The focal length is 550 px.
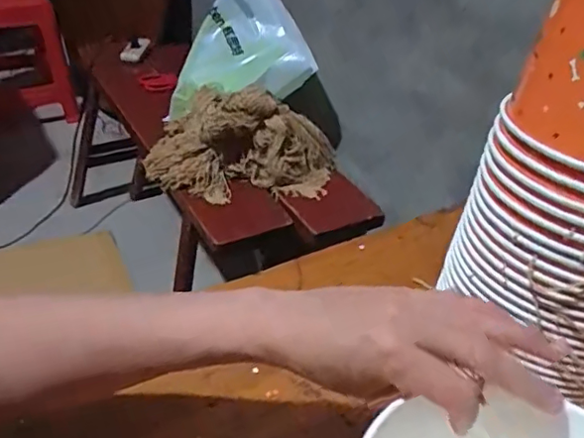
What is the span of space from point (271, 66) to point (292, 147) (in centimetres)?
23.6

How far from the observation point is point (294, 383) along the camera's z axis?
0.467 metres

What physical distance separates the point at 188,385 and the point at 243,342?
15.0cm

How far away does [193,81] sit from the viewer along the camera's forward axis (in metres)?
1.202

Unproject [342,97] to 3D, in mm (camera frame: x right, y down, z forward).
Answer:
(112, -271, 1230)

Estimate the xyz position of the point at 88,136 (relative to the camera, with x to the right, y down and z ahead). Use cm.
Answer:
(-80.8, -32.9, 214.1)

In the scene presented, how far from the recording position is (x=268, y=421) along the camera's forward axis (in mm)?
431

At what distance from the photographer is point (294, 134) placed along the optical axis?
1026 mm

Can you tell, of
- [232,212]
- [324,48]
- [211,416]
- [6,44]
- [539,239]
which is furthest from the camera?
[6,44]

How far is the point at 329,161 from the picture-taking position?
3.659 ft

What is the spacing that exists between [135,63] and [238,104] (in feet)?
1.961

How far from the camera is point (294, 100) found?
1196 millimetres

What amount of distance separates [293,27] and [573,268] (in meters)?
0.945

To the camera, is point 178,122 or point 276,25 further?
point 276,25

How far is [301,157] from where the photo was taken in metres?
1.065

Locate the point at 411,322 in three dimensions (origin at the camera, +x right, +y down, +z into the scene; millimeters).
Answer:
(67, 58, 309)

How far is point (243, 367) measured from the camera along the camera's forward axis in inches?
18.52

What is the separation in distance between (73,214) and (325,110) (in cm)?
96.0

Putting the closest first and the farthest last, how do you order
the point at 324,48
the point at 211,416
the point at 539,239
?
the point at 539,239 < the point at 211,416 < the point at 324,48

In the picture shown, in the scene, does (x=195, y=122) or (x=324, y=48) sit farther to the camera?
(x=324, y=48)

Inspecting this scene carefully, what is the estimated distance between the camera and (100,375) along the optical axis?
32.3 cm

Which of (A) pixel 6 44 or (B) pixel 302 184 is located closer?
(B) pixel 302 184

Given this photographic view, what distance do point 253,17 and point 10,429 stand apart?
101.5cm
